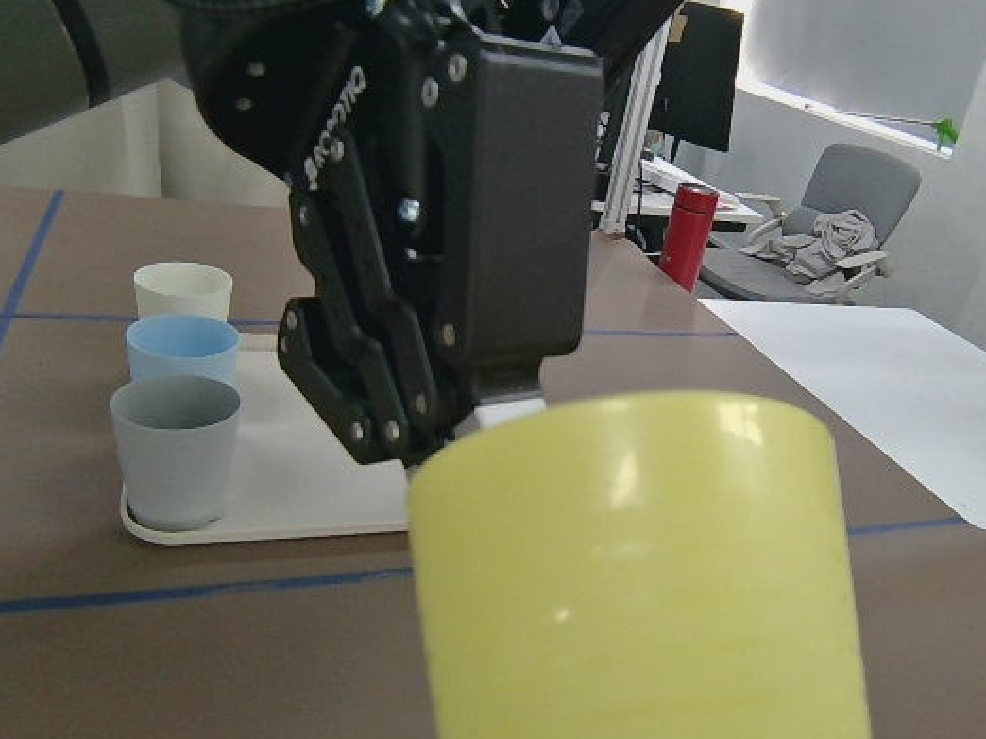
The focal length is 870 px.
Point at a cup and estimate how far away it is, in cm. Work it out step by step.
Pixel: (203, 405)
Edge pixels: (175, 377), (175, 530)
Apparent span = 530 - 377 = 153 px
Actual span: about 10.1 cm
Distance = focal length * actual span / apparent span = 870 * 10.1 / 153 = 57.4 cm
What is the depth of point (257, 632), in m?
0.510
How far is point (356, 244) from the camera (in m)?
0.240
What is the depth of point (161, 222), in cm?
109.1
